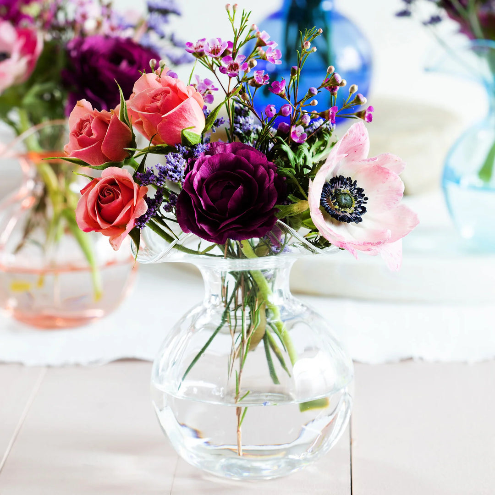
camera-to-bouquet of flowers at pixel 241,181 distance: 532 millimetres
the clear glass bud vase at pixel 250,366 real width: 117 millimetres
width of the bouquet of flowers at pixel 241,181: 191 millimetres
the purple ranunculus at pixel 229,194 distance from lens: 531 millimetres
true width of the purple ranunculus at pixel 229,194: 58 millimetres
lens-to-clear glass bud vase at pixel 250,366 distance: 612 millimetres
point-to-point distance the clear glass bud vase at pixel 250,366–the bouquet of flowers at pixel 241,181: 132 millimetres
